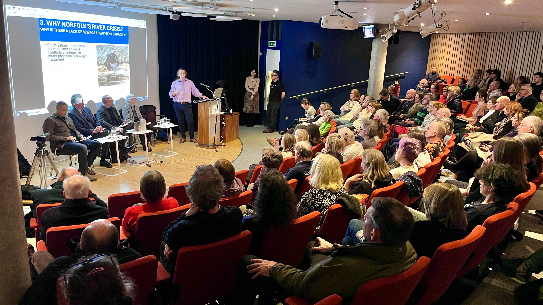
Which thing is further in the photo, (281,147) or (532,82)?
(532,82)

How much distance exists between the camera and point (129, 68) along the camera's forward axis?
8.69 metres

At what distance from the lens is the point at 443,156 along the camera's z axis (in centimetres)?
488

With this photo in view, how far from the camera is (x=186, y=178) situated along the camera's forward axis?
644 cm

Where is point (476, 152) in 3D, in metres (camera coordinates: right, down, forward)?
(2.60, 0.00, 4.97)

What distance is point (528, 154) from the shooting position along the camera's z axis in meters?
3.99

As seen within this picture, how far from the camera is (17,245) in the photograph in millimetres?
1819

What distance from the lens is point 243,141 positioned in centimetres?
952

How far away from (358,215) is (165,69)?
7.82 metres

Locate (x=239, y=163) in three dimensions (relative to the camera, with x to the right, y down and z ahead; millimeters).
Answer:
(-620, 210, 7512)

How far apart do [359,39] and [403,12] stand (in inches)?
261

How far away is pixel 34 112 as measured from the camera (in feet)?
22.3

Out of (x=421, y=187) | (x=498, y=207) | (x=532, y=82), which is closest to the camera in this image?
(x=498, y=207)

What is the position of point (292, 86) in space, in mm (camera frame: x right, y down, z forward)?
(601, -1886, 11117)

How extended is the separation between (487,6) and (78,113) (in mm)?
6995

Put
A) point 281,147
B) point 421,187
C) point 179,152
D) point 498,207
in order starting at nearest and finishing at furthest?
point 498,207, point 421,187, point 281,147, point 179,152

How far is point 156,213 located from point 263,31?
361 inches

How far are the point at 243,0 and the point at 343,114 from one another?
13.3 feet

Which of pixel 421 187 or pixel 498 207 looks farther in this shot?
pixel 421 187

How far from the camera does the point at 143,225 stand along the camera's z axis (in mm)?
2758

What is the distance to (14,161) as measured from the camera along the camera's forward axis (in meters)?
1.76

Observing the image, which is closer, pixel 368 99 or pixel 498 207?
pixel 498 207

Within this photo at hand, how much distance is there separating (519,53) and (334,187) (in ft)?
39.8
